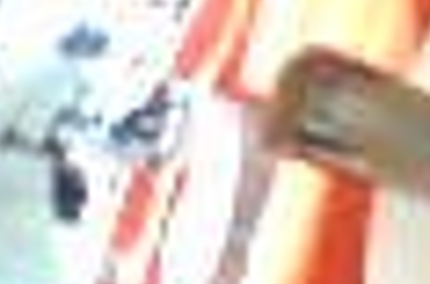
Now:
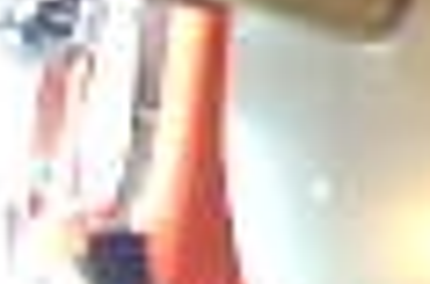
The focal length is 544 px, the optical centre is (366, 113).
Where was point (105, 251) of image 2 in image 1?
out of view
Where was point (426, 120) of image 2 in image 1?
out of view
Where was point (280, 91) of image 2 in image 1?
out of view
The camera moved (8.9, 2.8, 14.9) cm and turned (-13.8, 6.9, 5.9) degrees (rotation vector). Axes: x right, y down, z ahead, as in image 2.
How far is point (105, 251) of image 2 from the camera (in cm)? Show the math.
In image 1: out of view, so can't triangulate
Estimated depth ≈ 111.6 cm
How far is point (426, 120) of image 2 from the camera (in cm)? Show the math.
In image 1: out of view, so can't triangulate
Estimated depth ≈ 37.4 cm
